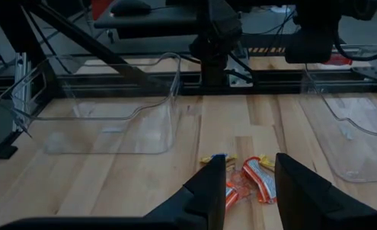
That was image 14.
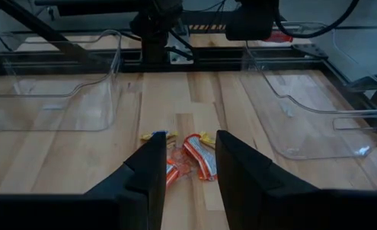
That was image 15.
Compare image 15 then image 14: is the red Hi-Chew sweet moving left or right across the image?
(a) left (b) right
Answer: (b)
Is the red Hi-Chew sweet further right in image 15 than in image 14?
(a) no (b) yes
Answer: (a)
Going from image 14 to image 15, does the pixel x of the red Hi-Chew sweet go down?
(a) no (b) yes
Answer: (b)
